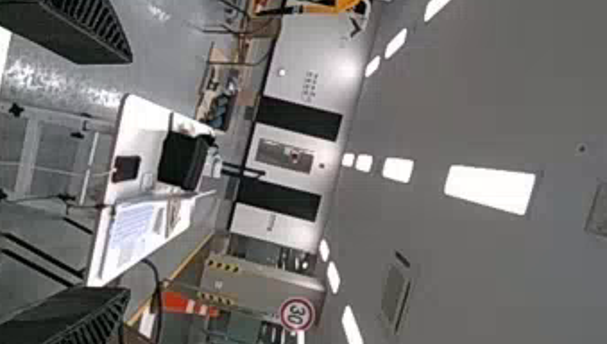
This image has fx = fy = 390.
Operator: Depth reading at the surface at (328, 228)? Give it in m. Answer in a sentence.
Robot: In this image, the depth of the surface at (328, 228) is roughly 9.14 metres.
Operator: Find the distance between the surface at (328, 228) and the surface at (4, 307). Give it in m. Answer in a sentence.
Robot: A string stretched from the surface at (328, 228) to the surface at (4, 307) would measure 7.68 metres.
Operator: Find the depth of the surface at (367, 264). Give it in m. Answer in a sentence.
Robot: The surface at (367, 264) is at a depth of 5.55 metres.
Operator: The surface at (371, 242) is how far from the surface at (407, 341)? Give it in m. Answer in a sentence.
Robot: The 3D distance between the surface at (407, 341) and the surface at (371, 242) comes to 2.00 metres.
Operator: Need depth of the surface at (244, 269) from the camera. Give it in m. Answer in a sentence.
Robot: The distance between the lens and the surface at (244, 269) is 7.84 metres.
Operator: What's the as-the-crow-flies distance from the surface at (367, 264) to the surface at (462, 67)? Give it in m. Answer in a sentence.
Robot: The vector from the surface at (367, 264) to the surface at (462, 67) has a length of 2.88 metres.
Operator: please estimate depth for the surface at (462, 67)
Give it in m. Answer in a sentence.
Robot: The surface at (462, 67) has a depth from the camera of 4.10 metres.
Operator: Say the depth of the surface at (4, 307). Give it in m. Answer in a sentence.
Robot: The distance between the camera and the surface at (4, 307) comes out to 1.76 metres.
